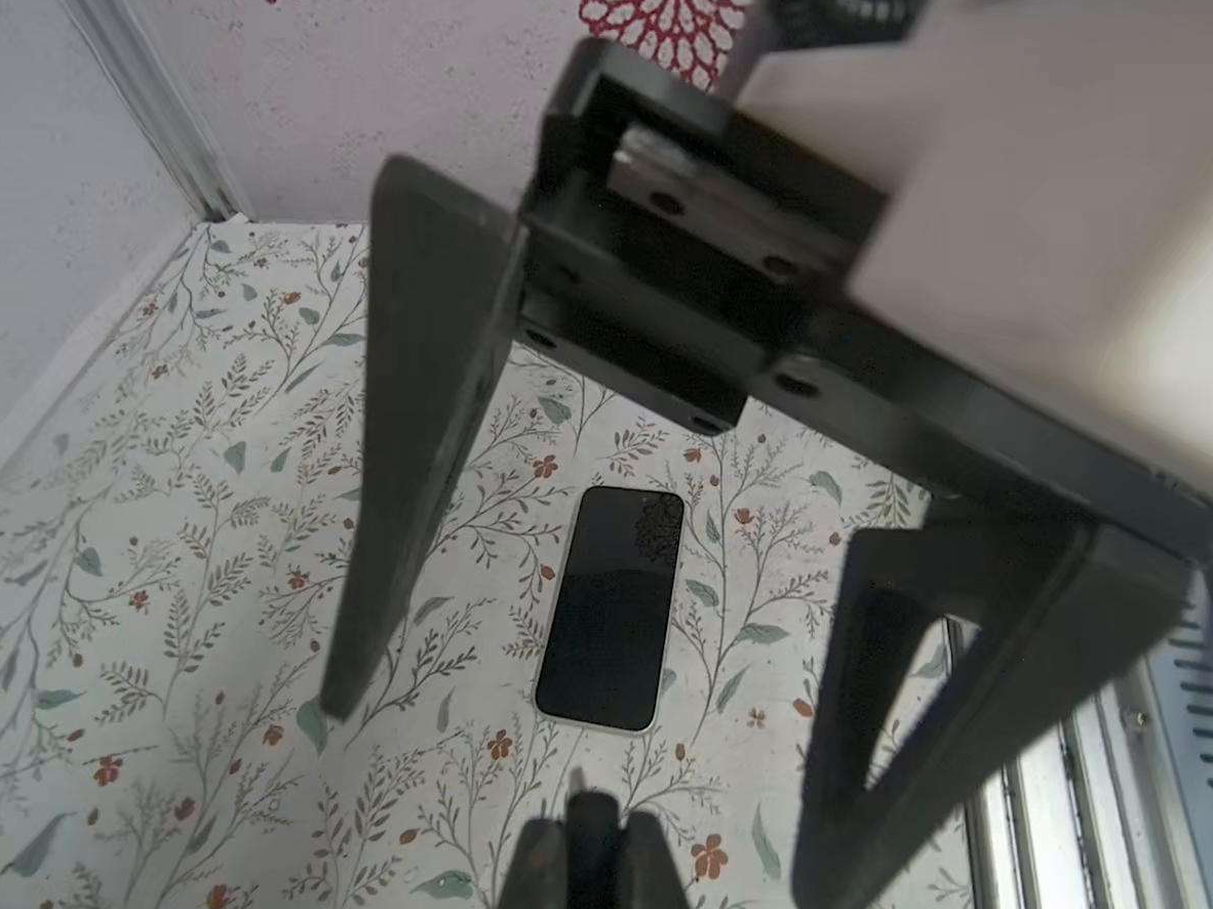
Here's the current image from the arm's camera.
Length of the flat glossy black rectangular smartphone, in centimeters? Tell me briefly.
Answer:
Maybe 14.5 cm.
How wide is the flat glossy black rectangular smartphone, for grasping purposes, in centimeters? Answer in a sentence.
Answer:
It's about 6.9 cm across.
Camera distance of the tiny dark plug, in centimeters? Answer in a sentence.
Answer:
It's 8.6 cm away.
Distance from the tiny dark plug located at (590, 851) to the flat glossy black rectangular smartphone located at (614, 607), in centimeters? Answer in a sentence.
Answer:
My estimate is 33.2 cm.
